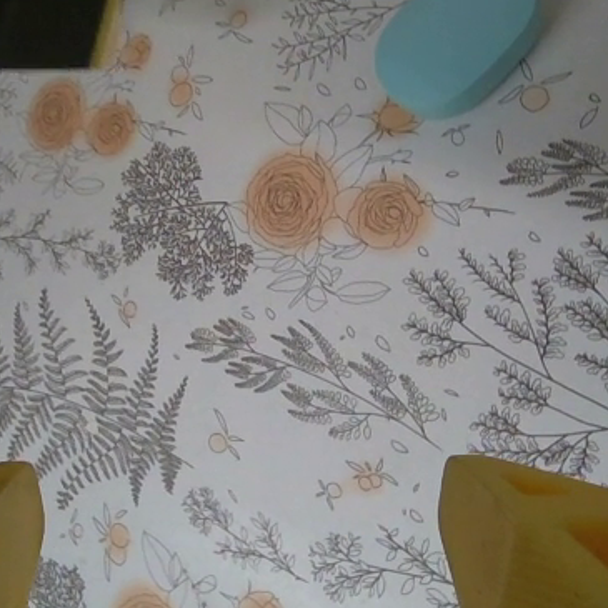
> Q: lateral offset of the floral cloth @ (200, 282) from the end effector's fingertips. Give it in cm.
left by 1.4 cm
> In the approach direction, what's the distance between the fingertips and the floral cloth @ (200, 282)? Give it in cm.
18.0 cm
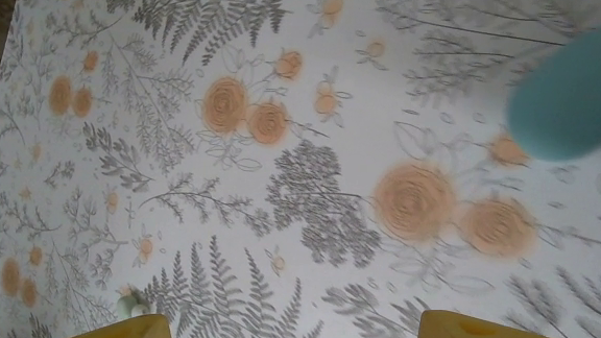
> Q: lateral offset of the floral cloth @ (246, 131) from the end effector's fingertips. Give it in cm.
left by 2.9 cm
> In the approach direction, what's the distance between the fingertips and the floral cloth @ (246, 131)? Give it in cm.
19.5 cm
